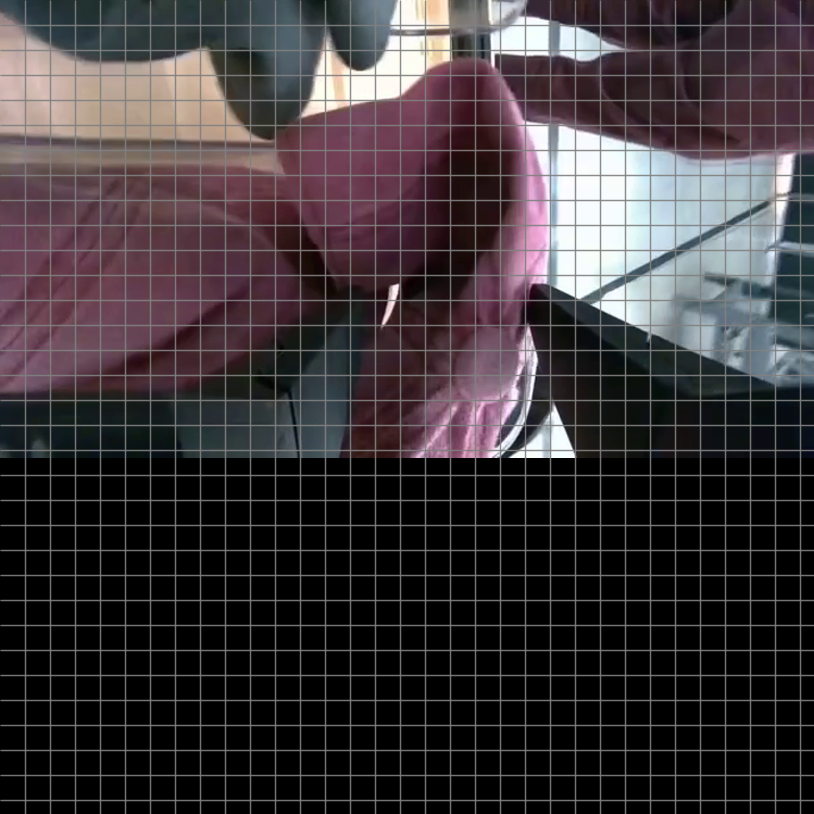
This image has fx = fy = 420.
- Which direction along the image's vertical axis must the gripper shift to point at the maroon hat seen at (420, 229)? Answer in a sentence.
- To line up on the maroon hat seen at (420, 229), the camera view shows the gripper should go up.
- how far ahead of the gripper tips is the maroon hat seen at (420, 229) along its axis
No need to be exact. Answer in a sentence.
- Along the gripper's pointing direction, the maroon hat seen at (420, 229) lies ahead of the fingertips by 1 cm.
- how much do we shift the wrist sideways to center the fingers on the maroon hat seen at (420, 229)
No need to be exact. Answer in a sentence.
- Measured left/right from the fingertips, the maroon hat seen at (420, 229) sits 1 cm to the left.
